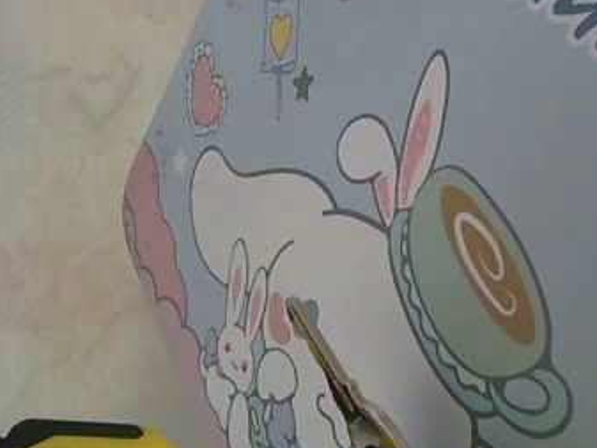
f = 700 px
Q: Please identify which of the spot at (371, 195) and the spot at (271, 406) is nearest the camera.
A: The spot at (371, 195)
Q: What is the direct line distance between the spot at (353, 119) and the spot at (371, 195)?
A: 1.3 cm
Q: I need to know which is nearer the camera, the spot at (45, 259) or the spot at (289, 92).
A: The spot at (289, 92)
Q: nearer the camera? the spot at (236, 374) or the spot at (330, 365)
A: The spot at (330, 365)
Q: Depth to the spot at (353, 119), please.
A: 11.0 cm
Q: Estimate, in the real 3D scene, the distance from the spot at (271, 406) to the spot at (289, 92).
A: 5.6 cm
